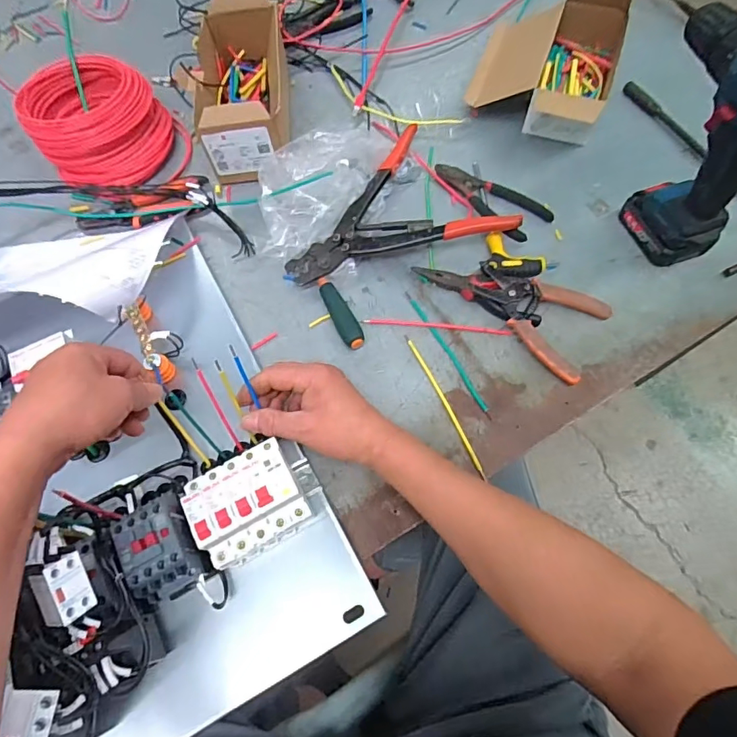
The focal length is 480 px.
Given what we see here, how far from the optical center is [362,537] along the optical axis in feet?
1.506

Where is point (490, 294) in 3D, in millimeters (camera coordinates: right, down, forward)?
(130, -80, 520)

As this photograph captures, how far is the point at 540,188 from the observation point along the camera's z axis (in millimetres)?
622

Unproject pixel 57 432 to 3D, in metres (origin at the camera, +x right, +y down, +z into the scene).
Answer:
(-0.199, 0.041, 0.303)

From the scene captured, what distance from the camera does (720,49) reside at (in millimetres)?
416

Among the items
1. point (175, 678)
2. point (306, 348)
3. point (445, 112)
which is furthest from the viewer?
point (445, 112)

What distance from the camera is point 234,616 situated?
42.8cm

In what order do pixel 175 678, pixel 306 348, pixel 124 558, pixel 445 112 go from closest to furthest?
pixel 124 558 < pixel 175 678 < pixel 306 348 < pixel 445 112

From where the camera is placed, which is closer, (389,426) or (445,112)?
(389,426)

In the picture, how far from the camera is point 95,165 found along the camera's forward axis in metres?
0.624

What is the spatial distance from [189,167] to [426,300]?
38.6cm

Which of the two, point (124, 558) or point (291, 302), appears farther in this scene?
point (291, 302)

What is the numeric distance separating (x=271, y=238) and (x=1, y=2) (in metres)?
0.804

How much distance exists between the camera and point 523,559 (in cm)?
37.8

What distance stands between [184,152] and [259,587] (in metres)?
0.573

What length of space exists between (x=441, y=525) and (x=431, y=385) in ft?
0.498

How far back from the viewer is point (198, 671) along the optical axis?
410mm

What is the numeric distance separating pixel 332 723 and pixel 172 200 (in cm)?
66.1

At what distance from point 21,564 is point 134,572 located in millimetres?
94

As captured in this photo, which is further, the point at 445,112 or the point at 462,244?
the point at 445,112

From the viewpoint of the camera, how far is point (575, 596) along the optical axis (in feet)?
1.163

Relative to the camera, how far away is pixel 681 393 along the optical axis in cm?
115.1

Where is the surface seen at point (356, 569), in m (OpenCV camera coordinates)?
(-0.011, 0.180, 0.437)
